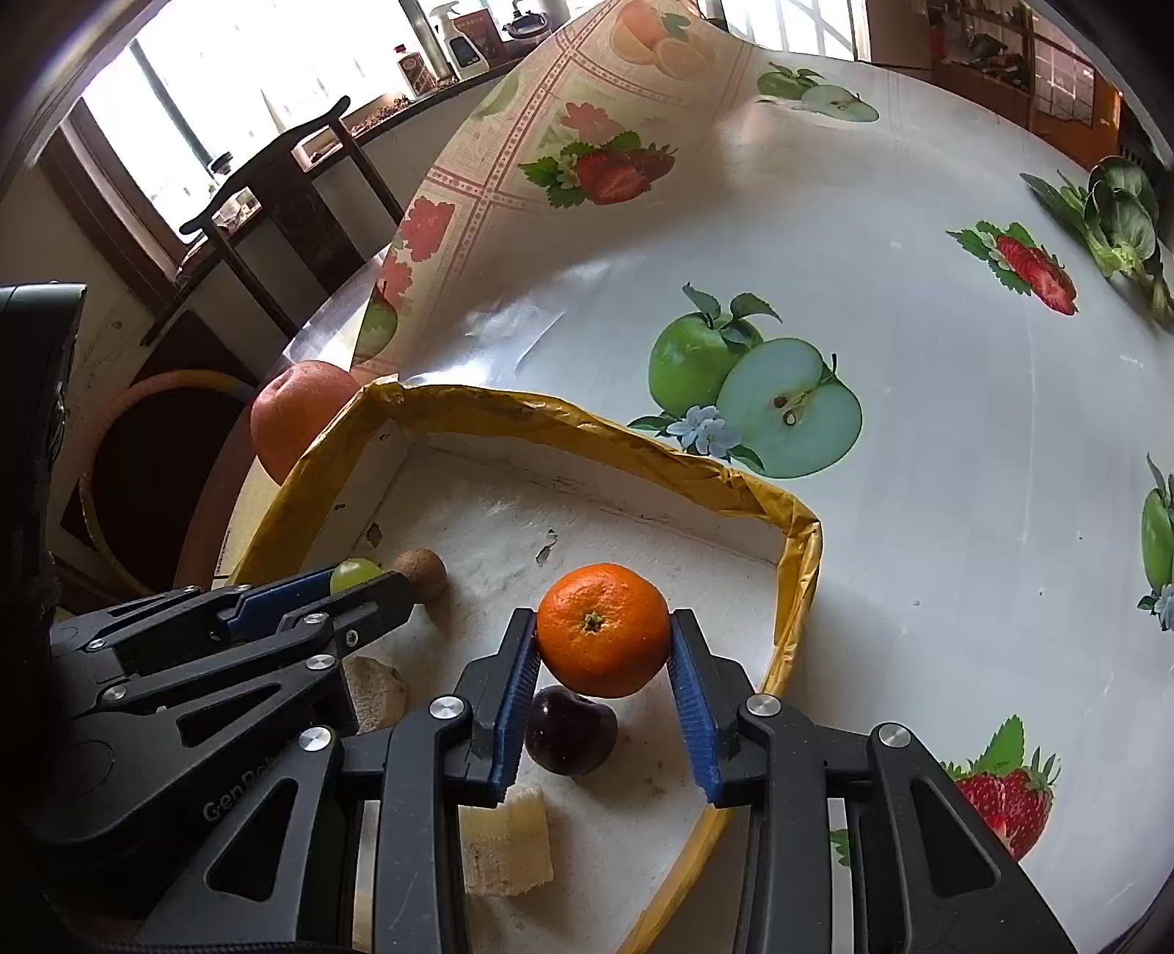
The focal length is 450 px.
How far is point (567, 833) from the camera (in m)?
0.117
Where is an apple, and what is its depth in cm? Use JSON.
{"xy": [797, 415], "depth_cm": 15.8}
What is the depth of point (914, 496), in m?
0.134
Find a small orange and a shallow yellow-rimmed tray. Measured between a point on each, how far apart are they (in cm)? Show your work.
Small orange: pixel (601, 634), depth ≈ 10.1 cm
Shallow yellow-rimmed tray: pixel (523, 488), depth ≈ 17.7 cm
Difference in the image plane ≈ 4.7 cm
Depth difference = 17.7 - 10.1 = 7.6 cm
Distance = √(difference in the image plane² + depth difference²) = √(4.7² + 7.6²) = 8.9 cm
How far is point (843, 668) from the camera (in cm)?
12.2
